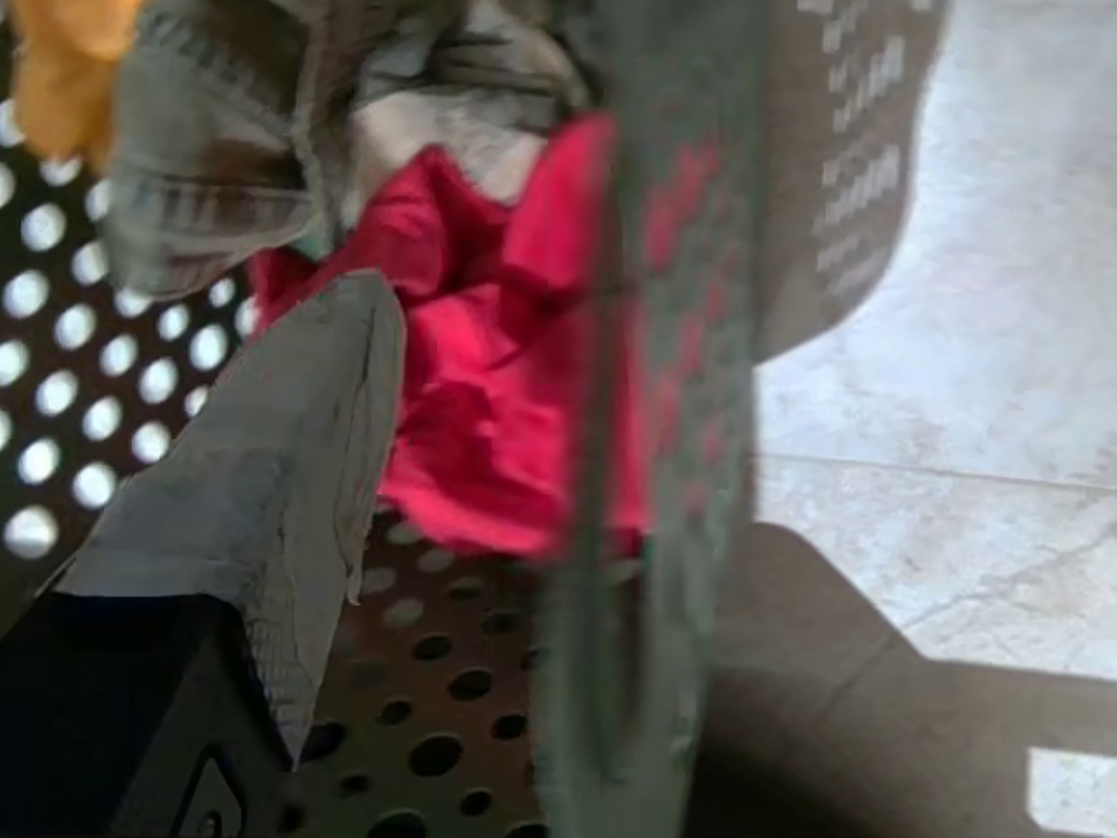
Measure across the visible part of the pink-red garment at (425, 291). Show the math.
Actual span ~ 12.8 cm
Opposite edges: (413, 520), (433, 148)
Span in pixels = sqrt((433 - 413)**2 + (520 - 148)**2) = 373 px
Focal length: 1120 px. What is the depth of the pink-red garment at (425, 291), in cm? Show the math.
Depth = focal length * actual span / span in pixels = 1120 * 12.8 / 373 = 38.4 cm
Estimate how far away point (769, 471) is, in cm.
54.2
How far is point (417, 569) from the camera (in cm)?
42.3
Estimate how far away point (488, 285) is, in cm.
38.0
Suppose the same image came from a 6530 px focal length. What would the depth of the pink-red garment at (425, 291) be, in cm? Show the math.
Depth = focal length * actual span / span in pixels = 6530 * 12.8 / 373 = 224.1 cm
